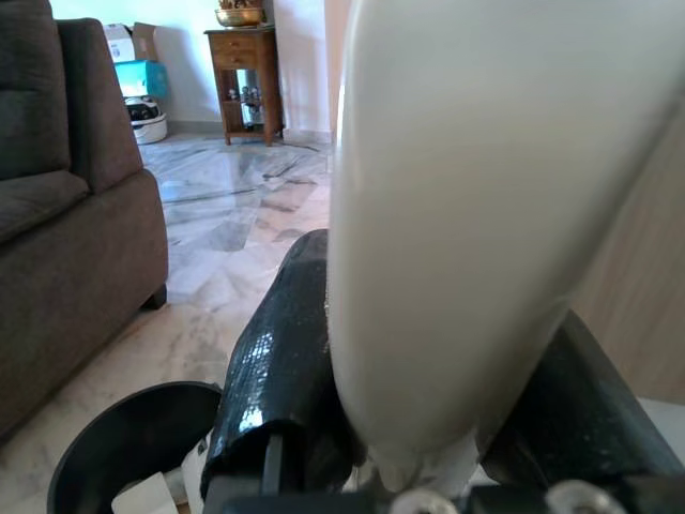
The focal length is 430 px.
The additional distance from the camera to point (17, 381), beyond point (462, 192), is 81.9 centimeters.
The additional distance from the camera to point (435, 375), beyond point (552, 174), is 2.1 centimeters.
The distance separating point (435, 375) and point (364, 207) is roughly 3.3 centimeters.
